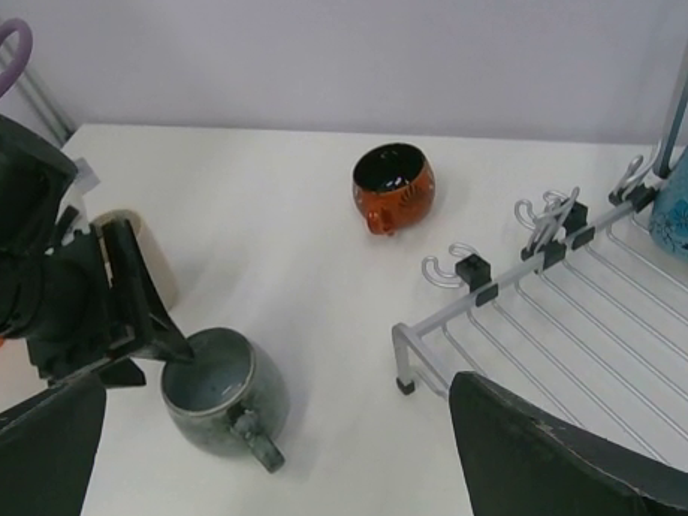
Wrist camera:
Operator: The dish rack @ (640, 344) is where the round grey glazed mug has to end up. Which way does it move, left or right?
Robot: right
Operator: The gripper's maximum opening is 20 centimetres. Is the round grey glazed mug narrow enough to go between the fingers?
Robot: yes
